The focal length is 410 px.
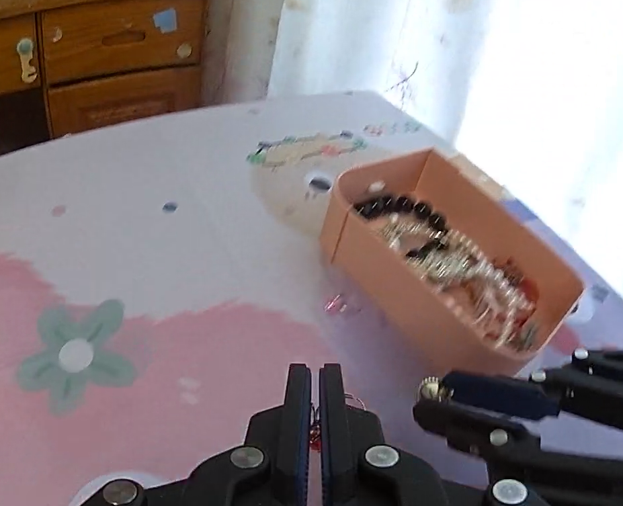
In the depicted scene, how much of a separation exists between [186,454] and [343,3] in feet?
1.870

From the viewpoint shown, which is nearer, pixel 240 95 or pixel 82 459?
pixel 82 459

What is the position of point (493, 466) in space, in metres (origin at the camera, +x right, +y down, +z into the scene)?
(0.066, 0.077, 0.125)

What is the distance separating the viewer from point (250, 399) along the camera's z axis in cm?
21.0

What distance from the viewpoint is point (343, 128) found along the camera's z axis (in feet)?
1.477

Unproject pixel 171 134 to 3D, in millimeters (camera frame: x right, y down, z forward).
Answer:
(-137, -117, 379)

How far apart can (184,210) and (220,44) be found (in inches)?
23.83

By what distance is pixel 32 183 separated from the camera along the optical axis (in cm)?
29.5

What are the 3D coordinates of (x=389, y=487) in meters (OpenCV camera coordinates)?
(0.015, 0.045, 0.070)

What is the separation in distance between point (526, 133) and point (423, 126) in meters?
0.148

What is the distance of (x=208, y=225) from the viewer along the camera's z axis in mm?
298

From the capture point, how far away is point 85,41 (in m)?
0.640

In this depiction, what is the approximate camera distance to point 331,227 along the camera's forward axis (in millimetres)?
283

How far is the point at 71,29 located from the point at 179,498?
838mm

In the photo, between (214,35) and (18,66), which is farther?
(214,35)

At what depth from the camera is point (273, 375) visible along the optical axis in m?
0.224

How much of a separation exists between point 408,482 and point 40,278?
0.855 ft

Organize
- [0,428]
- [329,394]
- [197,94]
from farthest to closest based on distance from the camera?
[197,94], [0,428], [329,394]

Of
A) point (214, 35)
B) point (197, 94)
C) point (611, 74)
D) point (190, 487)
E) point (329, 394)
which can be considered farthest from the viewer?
point (197, 94)

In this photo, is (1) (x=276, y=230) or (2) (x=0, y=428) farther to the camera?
(1) (x=276, y=230)

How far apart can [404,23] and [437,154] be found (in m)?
0.256

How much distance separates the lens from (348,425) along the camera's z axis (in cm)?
9.0

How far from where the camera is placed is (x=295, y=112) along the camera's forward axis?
1.500 feet
